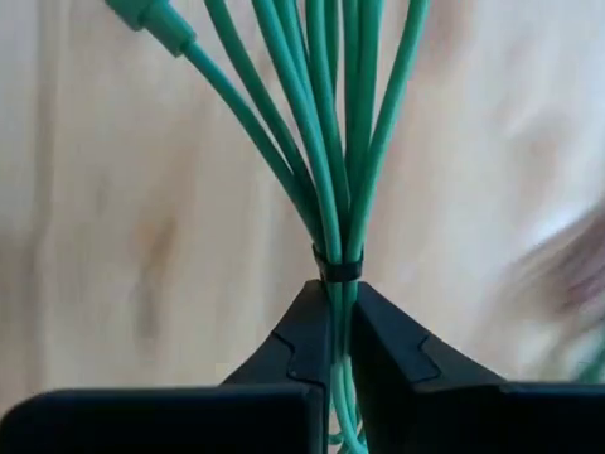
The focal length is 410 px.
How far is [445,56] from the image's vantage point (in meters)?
0.219

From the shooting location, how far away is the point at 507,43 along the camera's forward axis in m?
0.232

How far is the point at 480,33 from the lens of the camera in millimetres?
225

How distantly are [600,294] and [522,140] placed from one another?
0.463 ft

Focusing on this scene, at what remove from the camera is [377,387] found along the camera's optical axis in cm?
7.1

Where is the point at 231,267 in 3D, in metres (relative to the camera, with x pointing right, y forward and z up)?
(-0.033, 0.191, -0.019)

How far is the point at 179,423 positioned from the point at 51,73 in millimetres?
165

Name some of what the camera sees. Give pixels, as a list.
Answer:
- black tie [337,267]

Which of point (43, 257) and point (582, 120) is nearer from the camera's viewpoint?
point (43, 257)

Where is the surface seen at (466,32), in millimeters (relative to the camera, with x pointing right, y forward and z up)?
(90, 221, 106)

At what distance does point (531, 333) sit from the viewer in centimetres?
27.4

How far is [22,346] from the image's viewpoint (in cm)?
16.4

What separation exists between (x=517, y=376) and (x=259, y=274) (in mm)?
201

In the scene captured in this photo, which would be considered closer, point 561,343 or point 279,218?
point 279,218

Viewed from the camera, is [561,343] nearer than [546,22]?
No

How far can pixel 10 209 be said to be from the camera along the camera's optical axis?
6.15 inches

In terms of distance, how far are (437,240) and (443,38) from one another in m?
0.109

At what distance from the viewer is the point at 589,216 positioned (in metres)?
0.279
